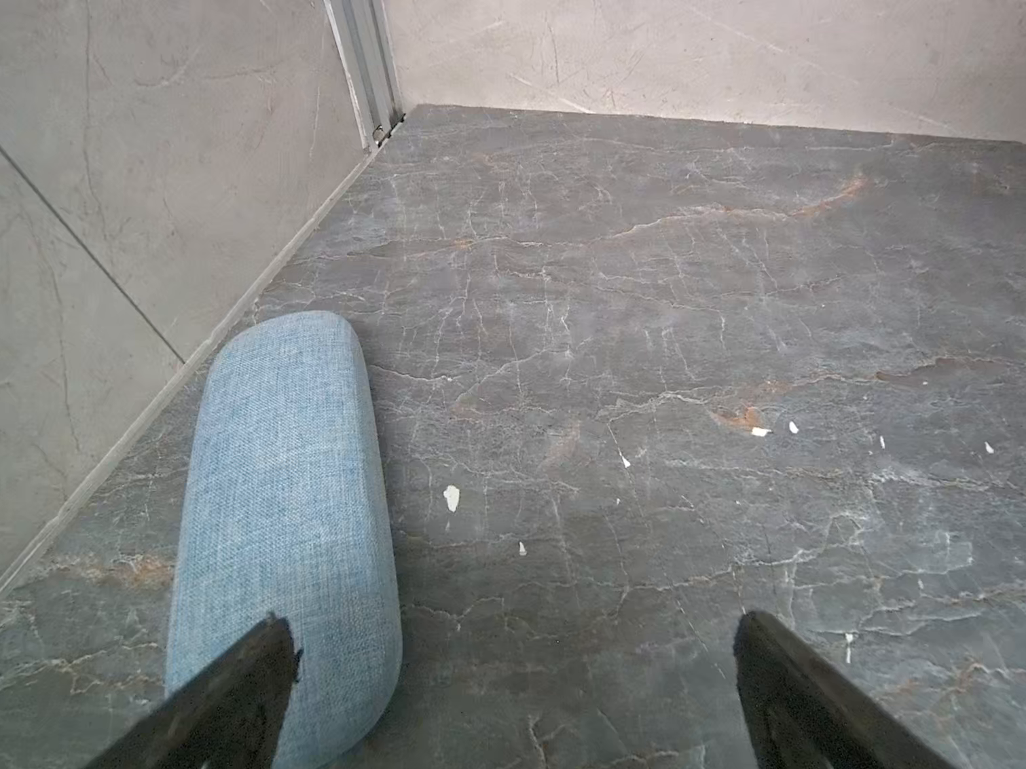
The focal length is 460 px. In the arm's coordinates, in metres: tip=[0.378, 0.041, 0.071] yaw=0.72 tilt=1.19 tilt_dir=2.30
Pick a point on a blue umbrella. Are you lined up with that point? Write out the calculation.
Blue umbrella: pixel (286, 494)
Where the gripper would land if it went straight down: (522, 700)
Error right in the image: about -0.073 m
Error up in the image: about 0.048 m
Image right, in the arm's axes = (cos(yaw), sin(yaw)) = (cos(0.72), sin(0.72)) = (0.752, 0.659)
Image up, in the arm's axes = (-sin(yaw), cos(yaw)) = (-0.659, 0.752)
Move = error right * image right + error up * image up = -0.073 * (0.752, 0.659) + 0.048 * (-0.659, 0.752) = (-0.087, -0.012) m
Goal = tip + move = (0.378, 0.041) + (-0.087, -0.012) = (0.291, 0.029) m
Length of the move = sqrt((-0.087)^2 + (-0.012)^2) = 0.088 m
Lined up (within 0.02 m)? 0.088 >= 0.02, so no
